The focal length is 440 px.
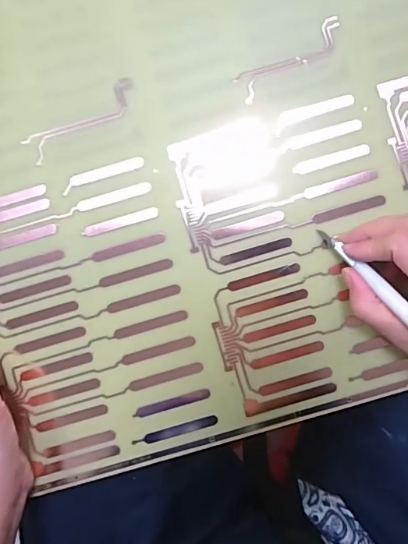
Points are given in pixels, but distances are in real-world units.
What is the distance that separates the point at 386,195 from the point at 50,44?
266 millimetres

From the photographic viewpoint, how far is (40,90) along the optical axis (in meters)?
0.311

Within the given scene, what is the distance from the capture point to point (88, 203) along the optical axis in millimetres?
319

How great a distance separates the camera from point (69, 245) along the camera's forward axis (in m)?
0.324

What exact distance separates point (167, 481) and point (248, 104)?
11.95 inches

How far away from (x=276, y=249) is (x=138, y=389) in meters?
0.140

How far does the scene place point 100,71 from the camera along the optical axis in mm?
313

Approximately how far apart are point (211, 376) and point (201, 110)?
0.191 metres

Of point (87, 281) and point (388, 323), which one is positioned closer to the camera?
point (388, 323)

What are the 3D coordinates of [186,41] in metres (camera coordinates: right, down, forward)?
(-0.013, -0.169, 0.305)

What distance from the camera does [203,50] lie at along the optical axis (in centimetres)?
30.4

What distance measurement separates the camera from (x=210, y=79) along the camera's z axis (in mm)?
306

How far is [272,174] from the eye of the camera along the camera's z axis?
302 millimetres

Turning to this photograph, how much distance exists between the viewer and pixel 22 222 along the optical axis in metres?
0.321

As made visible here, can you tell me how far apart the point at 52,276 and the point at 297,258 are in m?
0.175

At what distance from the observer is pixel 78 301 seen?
32.3cm

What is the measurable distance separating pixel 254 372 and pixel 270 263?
7.7 cm

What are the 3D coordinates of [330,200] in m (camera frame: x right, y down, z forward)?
(0.091, -0.051, 0.303)

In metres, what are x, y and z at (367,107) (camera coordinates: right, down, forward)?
(0.119, -0.119, 0.297)

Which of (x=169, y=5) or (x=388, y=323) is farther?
(x=169, y=5)

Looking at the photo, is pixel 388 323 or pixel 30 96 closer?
pixel 388 323
